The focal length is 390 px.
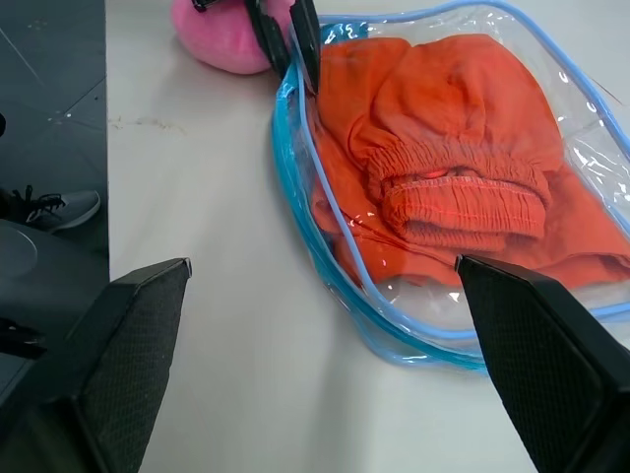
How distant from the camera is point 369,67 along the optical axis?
0.245 metres

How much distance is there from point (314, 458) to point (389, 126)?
172mm

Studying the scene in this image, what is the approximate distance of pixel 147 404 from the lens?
0.074m

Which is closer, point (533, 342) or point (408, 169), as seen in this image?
point (533, 342)

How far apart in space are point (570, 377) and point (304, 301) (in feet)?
0.507

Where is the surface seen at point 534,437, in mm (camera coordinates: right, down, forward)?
(41, 37, 70)

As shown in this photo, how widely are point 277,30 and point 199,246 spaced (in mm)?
142

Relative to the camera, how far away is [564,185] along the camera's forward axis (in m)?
0.223

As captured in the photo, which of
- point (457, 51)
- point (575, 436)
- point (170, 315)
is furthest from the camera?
point (457, 51)

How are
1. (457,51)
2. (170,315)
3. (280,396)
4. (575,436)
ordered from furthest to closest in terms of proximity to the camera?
1. (457,51)
2. (280,396)
3. (170,315)
4. (575,436)

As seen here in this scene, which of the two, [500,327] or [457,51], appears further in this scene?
[457,51]

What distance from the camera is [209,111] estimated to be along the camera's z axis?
26.6cm

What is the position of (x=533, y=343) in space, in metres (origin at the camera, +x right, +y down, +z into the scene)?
(0.041, 0.020, 0.070)

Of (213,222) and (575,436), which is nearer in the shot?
(575,436)

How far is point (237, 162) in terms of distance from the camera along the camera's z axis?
0.241 m

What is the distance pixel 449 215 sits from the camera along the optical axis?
19.0 cm

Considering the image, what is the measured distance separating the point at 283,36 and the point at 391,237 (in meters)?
0.149

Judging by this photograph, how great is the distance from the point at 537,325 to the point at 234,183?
191 mm

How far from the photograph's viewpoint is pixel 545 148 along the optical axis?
0.752ft

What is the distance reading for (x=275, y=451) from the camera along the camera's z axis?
0.169 meters

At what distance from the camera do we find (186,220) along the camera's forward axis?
0.220 m

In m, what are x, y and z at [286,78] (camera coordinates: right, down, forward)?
(-0.014, -0.098, 0.240)
